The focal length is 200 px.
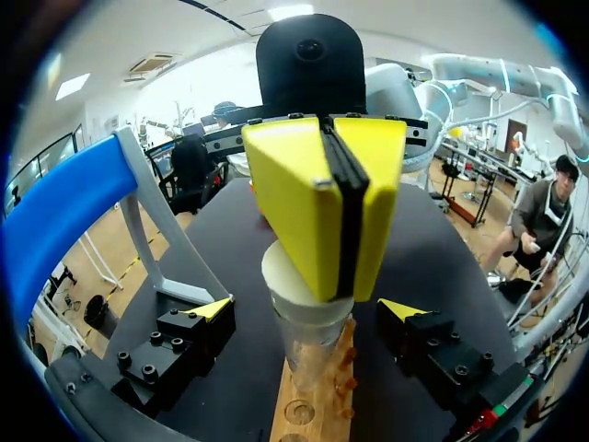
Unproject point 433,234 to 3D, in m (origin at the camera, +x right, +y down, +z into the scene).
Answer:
(0.302, 0.009, 0.386)

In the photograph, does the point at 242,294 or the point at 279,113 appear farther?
the point at 242,294

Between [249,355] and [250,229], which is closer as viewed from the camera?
[249,355]

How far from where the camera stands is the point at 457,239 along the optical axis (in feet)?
1.195

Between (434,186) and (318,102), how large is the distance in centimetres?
323.2

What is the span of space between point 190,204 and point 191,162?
0.298 metres

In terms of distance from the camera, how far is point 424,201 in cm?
51.3

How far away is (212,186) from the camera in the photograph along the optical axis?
1.239m

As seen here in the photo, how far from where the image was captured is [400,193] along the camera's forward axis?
54.8 centimetres

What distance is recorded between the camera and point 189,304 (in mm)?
261

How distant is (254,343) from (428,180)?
2597 mm

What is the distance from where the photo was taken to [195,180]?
1.169 m

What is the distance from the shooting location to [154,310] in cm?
24.2

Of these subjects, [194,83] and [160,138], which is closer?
[160,138]

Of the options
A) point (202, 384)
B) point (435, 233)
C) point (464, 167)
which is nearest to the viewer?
point (202, 384)

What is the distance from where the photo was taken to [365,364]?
0.191 metres

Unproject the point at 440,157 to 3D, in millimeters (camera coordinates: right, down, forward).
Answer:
(3656, -1942, 4040)

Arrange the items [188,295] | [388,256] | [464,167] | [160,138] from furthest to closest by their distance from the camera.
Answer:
1. [464,167]
2. [160,138]
3. [388,256]
4. [188,295]

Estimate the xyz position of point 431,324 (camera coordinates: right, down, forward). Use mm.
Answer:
(54, 40, 63)

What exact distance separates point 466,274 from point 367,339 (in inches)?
9.84

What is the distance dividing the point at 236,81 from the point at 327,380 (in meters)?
5.853

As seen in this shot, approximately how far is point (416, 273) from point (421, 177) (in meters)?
2.278

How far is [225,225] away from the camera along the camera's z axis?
1.442 ft
